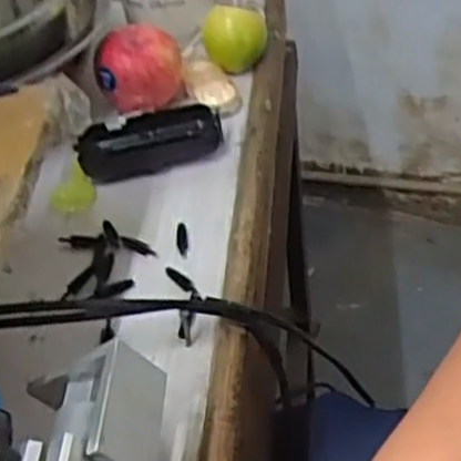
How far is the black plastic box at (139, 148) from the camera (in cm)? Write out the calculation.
Edge pixels: (78, 159), (221, 128)
Physical span ≈ 11.6 cm
Apparent span = √((221 - 78)² + (159 - 128)²) = 146 px
Focal length ≈ 790 px
Depth = focal length × physical span / apparent span = 790 × 11.6 / 146 = 62.8 cm
